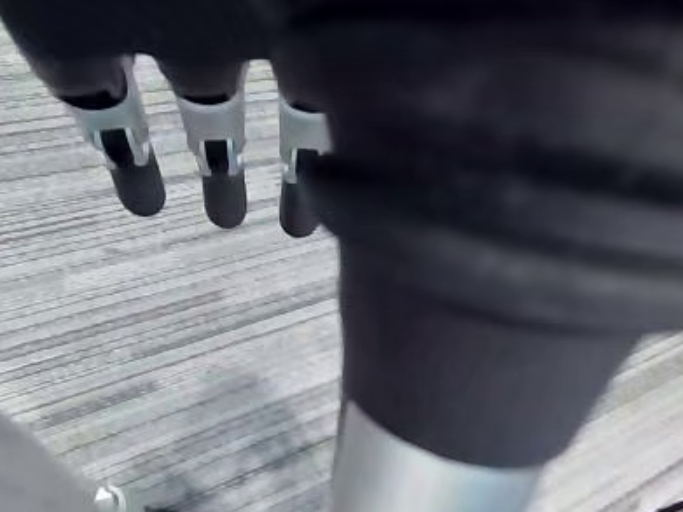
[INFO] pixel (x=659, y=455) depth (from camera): 70.3 cm
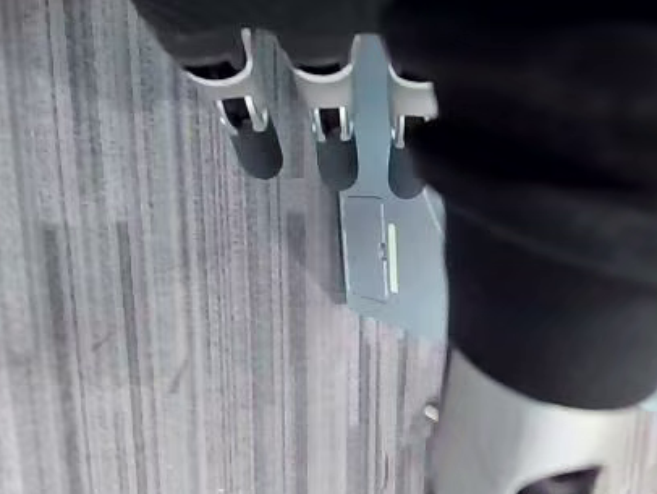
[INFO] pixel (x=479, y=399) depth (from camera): 5.7 cm
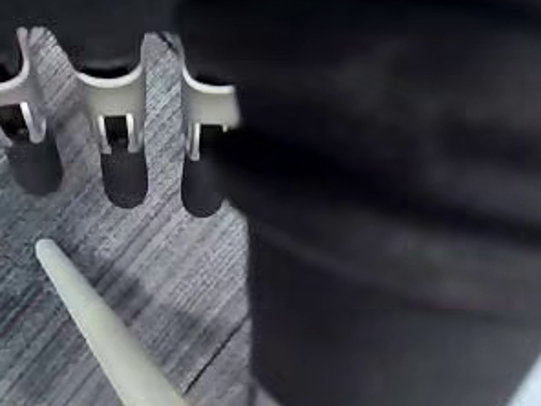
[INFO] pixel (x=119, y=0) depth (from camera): 6.5 cm
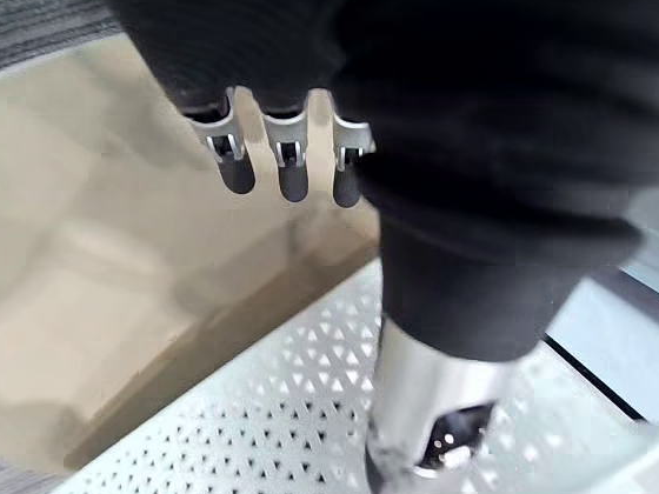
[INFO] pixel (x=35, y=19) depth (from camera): 16.0 cm
